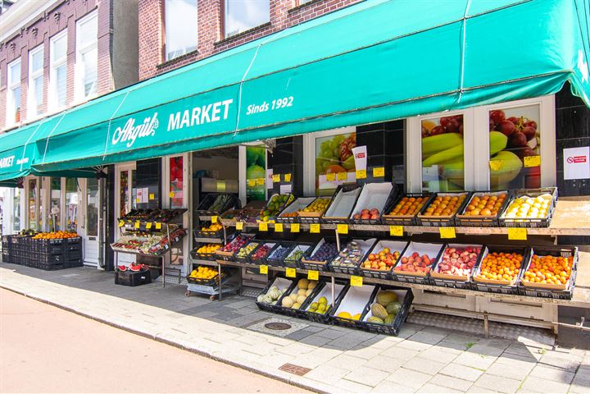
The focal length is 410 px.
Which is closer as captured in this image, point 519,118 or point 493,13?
point 493,13

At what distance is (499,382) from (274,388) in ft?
7.54

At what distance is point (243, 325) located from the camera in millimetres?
6316

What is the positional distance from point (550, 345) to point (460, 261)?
4.76 feet

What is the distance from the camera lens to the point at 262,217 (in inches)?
295

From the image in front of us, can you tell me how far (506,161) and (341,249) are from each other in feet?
8.98

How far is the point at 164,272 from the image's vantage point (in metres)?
9.74

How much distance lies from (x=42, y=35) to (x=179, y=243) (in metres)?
11.6

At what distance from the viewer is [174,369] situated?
4832 millimetres

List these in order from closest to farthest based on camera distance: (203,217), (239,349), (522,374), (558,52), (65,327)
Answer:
(558,52) < (522,374) < (239,349) < (65,327) < (203,217)

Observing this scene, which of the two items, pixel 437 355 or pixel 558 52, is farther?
pixel 437 355

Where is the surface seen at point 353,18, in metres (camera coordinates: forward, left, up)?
(5.52, -0.79, 2.41)

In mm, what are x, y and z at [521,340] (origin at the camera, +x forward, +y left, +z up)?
(5297, -2937, -1853)

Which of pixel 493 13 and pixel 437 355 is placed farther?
pixel 437 355

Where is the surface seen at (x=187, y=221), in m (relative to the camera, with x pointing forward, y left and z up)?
(10.03, 2.64, -0.59)

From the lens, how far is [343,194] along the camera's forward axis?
704cm

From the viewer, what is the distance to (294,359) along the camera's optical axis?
16.1 ft

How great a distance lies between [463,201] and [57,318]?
700 centimetres

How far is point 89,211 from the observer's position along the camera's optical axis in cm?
1351

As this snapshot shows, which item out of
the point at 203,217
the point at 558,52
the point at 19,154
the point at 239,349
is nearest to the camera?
the point at 558,52

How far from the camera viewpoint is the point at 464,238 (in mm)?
6094

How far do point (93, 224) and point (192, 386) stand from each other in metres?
10.6

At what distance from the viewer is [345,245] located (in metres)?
6.57
